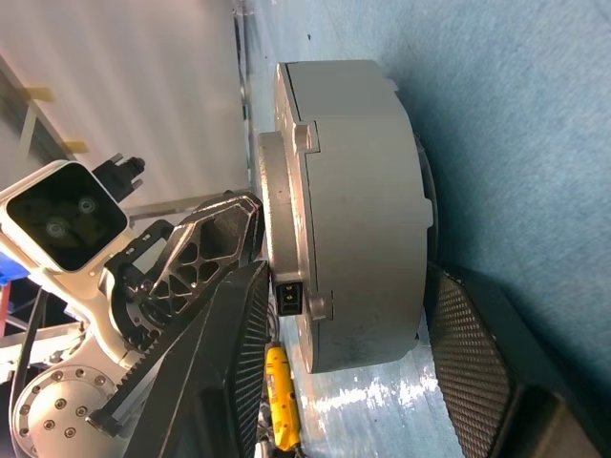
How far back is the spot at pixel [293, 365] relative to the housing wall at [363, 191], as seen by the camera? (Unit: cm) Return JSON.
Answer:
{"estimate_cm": 52.0}
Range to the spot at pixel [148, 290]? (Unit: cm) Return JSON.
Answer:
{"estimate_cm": 15.2}
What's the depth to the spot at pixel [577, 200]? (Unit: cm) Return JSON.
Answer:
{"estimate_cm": 6.1}
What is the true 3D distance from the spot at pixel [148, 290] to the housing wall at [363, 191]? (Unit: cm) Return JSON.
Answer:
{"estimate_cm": 11.0}
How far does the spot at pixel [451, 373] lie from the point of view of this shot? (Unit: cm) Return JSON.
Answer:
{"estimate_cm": 7.7}
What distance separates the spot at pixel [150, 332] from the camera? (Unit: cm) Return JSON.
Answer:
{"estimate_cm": 16.5}
